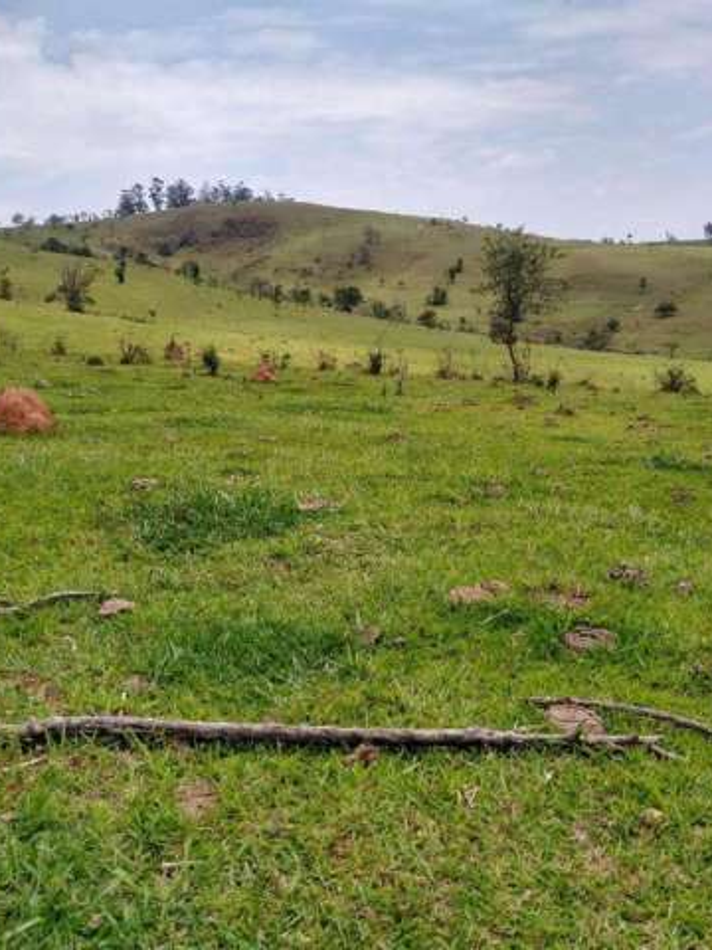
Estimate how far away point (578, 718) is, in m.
5.047
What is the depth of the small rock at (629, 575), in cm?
757.8
